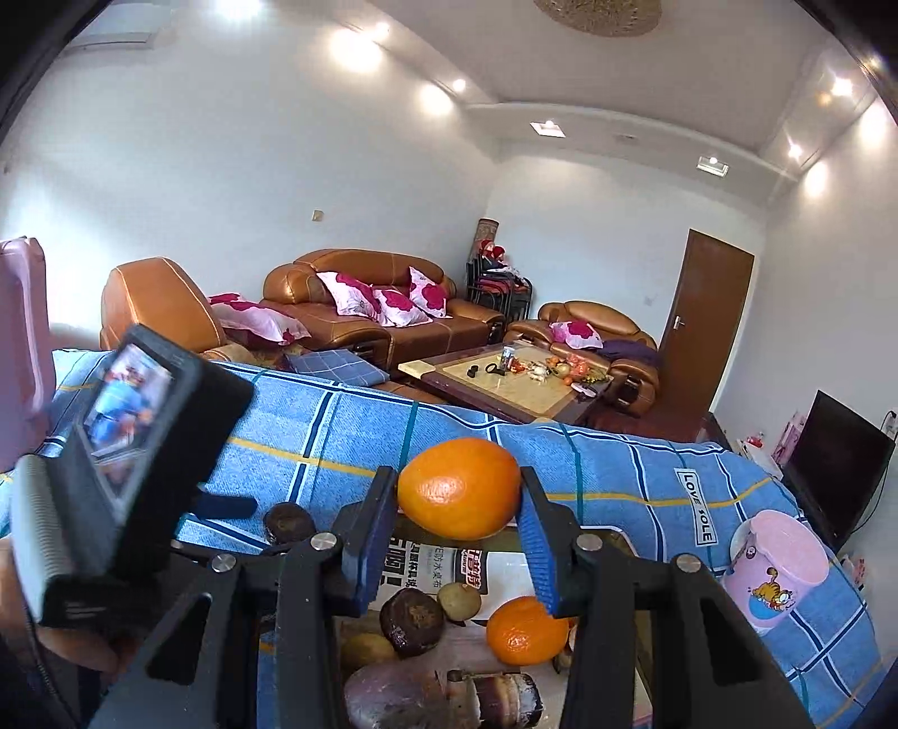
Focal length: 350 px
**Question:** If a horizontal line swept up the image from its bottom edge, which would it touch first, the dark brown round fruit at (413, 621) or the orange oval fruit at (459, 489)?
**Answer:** the dark brown round fruit

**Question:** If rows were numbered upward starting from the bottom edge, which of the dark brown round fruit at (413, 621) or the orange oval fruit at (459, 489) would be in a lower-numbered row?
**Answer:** the dark brown round fruit

